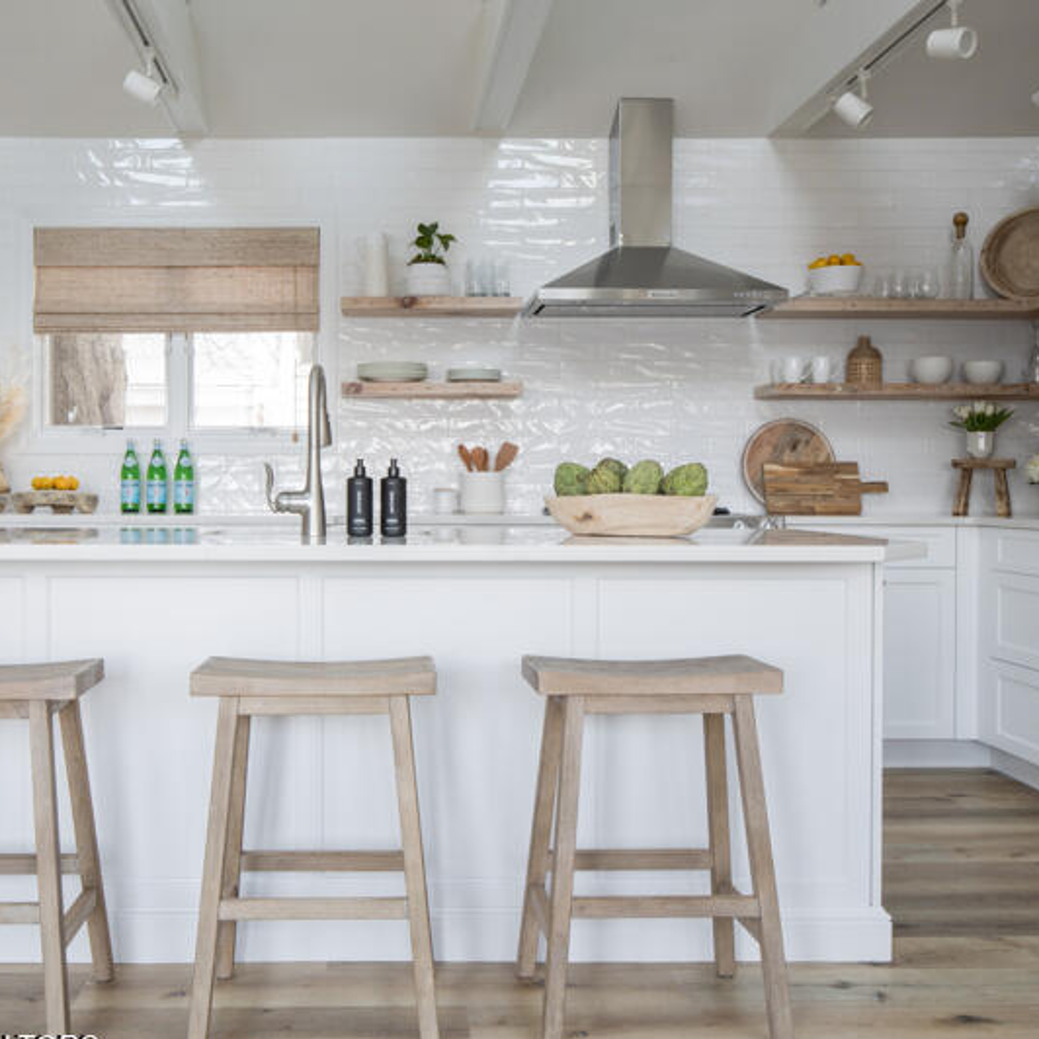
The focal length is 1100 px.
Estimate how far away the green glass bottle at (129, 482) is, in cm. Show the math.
Edge pixels: (130, 440), (130, 514)
True size: about 31.8 cm
Size in pixels = 514 - 440 = 74 px
Depth = focal length * true size / size in pixels = 1100 * 31.8 / 74 = 472.7 cm
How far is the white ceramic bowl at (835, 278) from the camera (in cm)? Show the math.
Edge pixels: (808, 280), (860, 280)
True size: about 21.4 cm
Size in pixels = 860 - 808 = 52 px
Depth = focal length * true size / size in pixels = 1100 * 21.4 / 52 = 452.7 cm
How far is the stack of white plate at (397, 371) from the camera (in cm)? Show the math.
Edge pixels: (356, 371), (428, 371)
True size: about 29.8 cm
Size in pixels = 428 - 356 = 72 px
Depth = focal length * true size / size in pixels = 1100 * 29.8 / 72 = 455.3 cm
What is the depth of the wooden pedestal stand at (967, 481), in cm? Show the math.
Edge pixels: (951, 464), (1015, 464)
True size: about 26.4 cm
Size in pixels = 1015 - 951 = 64 px
Depth = focal length * true size / size in pixels = 1100 * 26.4 / 64 = 453.8 cm
